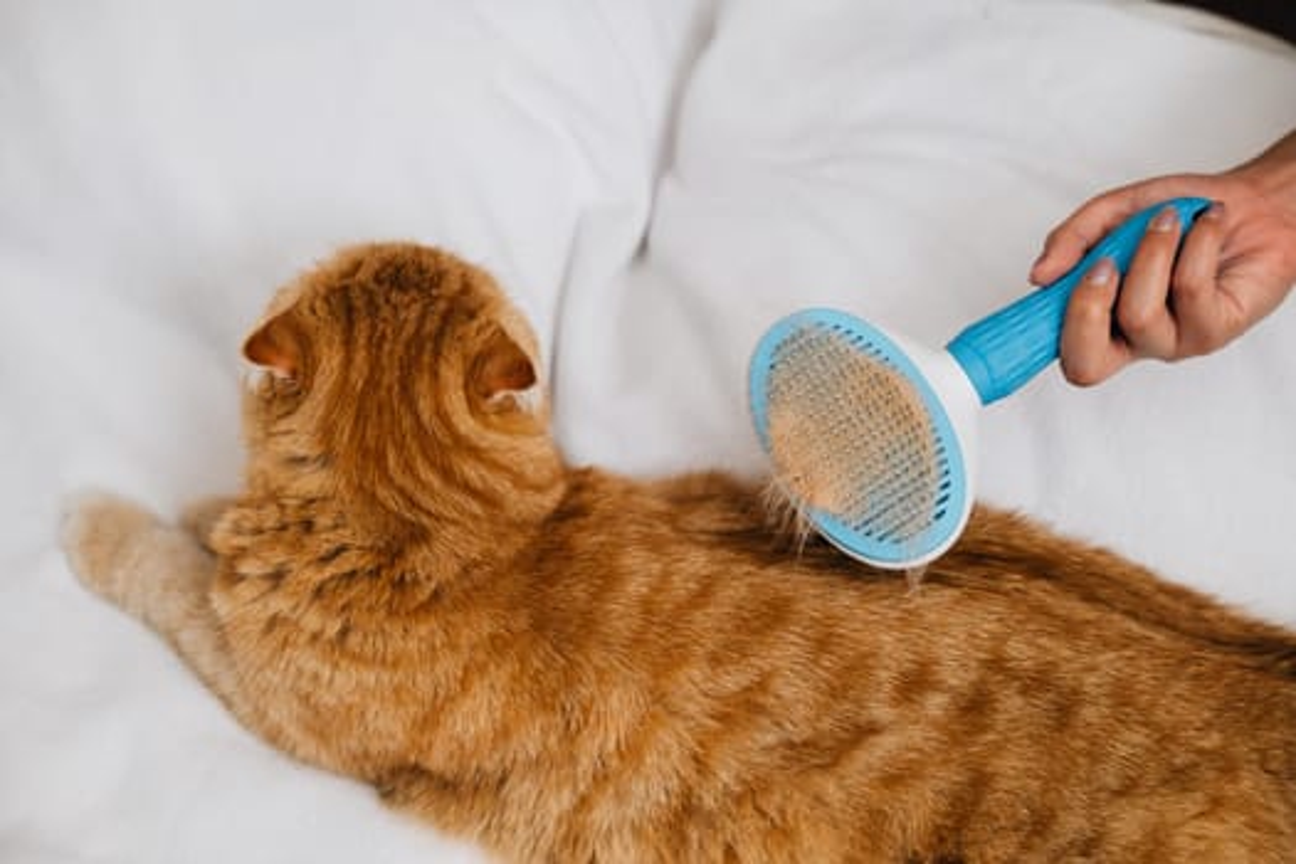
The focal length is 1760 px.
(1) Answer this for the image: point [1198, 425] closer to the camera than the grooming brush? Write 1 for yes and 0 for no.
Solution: 0
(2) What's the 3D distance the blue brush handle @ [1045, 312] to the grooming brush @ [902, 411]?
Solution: 67 mm
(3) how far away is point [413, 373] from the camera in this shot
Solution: 664 mm
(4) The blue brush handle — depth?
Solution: 631 mm
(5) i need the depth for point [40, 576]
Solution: 700 mm
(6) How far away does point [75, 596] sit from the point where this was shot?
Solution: 701 mm
